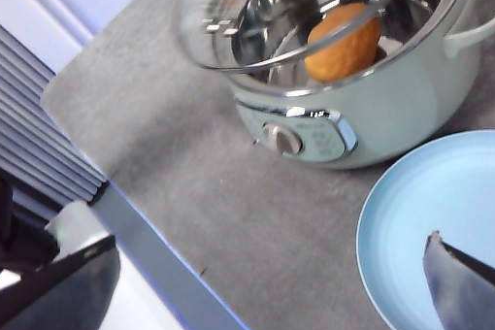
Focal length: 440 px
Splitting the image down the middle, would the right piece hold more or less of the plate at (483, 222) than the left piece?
More

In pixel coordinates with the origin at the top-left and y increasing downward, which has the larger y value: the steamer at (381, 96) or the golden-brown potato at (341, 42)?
The steamer

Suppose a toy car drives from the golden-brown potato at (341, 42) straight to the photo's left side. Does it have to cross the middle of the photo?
Yes

